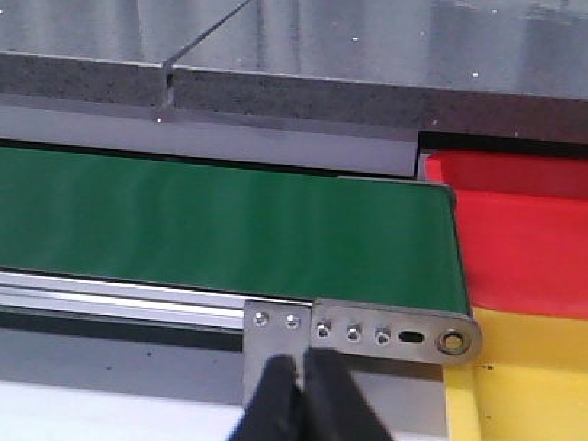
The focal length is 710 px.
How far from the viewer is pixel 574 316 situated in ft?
1.33

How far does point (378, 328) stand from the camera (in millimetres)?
340

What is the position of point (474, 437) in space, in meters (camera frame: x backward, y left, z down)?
(-0.327, -0.082, 0.098)

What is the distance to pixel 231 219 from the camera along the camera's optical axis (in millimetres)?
417

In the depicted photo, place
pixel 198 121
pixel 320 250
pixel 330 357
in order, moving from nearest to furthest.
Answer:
pixel 330 357 < pixel 320 250 < pixel 198 121

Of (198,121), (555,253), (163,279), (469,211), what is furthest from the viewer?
(198,121)

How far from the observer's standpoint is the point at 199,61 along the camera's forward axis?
0.63m

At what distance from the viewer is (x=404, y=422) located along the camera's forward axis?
1.214 feet

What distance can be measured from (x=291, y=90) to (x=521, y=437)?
0.35 meters

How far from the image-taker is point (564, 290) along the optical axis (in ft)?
1.59

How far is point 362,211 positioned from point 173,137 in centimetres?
27.8

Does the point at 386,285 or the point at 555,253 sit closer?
the point at 386,285

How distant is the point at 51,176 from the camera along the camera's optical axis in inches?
18.13

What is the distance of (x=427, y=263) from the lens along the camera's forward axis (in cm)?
38.0

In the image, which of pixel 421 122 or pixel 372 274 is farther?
pixel 421 122

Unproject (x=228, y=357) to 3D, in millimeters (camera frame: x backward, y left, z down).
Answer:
(-415, 38, 79)

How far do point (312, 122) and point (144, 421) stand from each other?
33.5 cm

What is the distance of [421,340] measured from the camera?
34.1 centimetres

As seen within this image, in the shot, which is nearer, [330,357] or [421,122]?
[330,357]

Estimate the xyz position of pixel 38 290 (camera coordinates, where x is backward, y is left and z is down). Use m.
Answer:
(-0.357, 0.127, 0.035)

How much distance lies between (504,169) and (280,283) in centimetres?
32.9

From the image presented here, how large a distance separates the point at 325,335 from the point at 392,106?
1.005ft

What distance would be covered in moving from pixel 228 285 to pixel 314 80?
294mm
